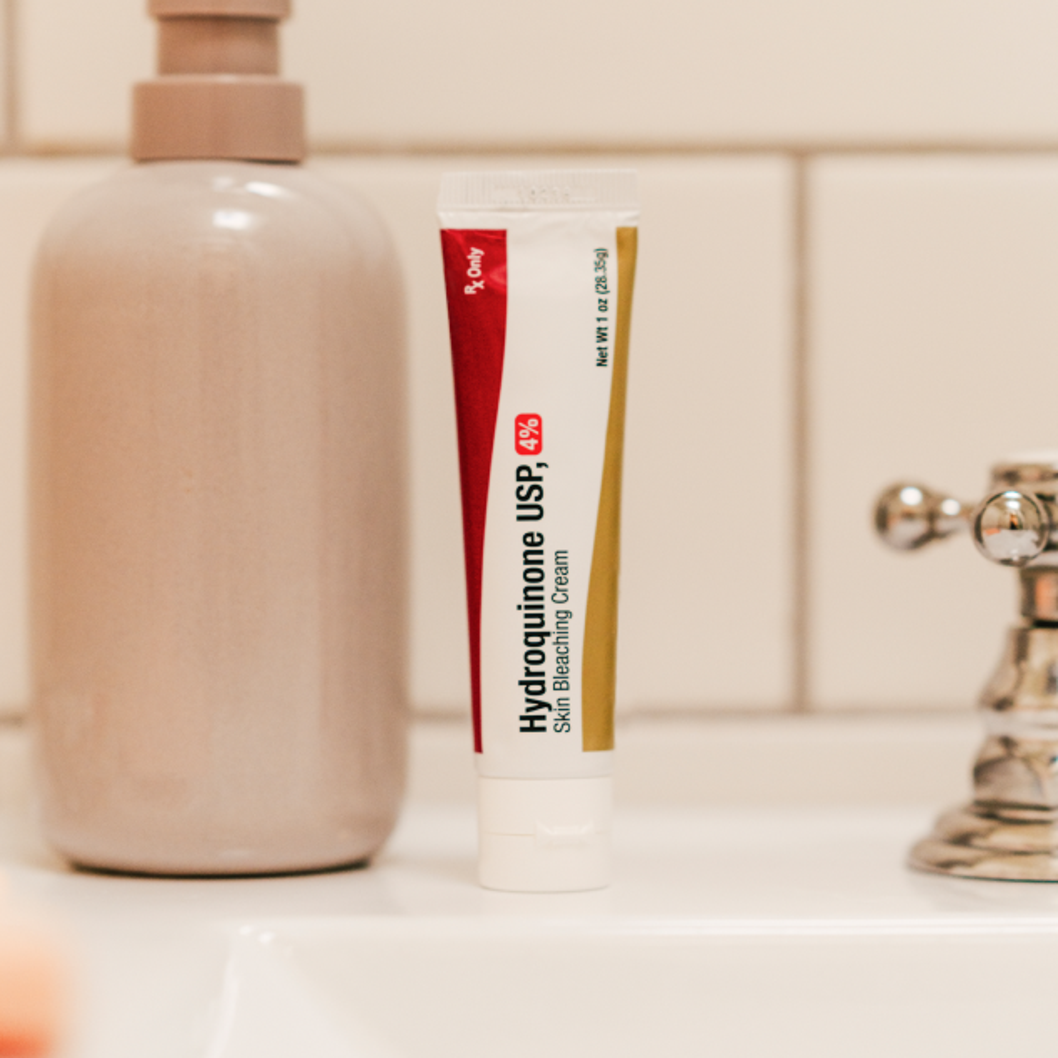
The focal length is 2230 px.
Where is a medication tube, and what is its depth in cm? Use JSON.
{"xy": [540, 502], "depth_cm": 37.3}
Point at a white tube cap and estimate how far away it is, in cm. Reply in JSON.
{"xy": [544, 834], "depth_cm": 37.6}
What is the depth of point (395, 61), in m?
0.465
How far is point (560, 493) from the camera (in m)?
0.373
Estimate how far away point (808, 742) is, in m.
0.469
